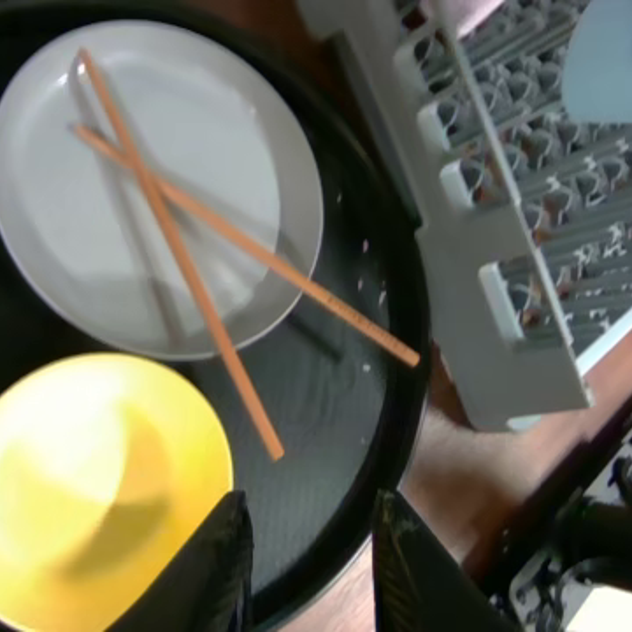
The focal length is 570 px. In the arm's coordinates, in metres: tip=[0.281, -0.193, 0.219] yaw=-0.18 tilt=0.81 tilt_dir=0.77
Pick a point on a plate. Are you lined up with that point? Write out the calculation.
Plate: pixel (208, 116)
Going straight down, the gripper lands at: (77, 449)
Error right in the picture ≈ 0.058 m
Error up in the picture ≈ 0.197 m
Picture right, in the arm's axes = (cos(yaw), sin(yaw)) = (cos(-0.18), sin(-0.18)) = (0.984, -0.179)
Picture up, in the arm's axes = (-sin(yaw), cos(yaw)) = (0.179, 0.984)
Move = error right × picture right + error up × picture up = 0.058 × (0.984, -0.179) + 0.197 × (0.179, 0.984) = (0.092, 0.183) m
Goal = tip + move = (0.281, -0.193) + (0.092, 0.183) = (0.373, -0.010) m
Length of the move = √(0.092² + 0.183²) = 0.205 m
Lined up (within 0.02 m)? 0.205 ≥ 0.02, so no
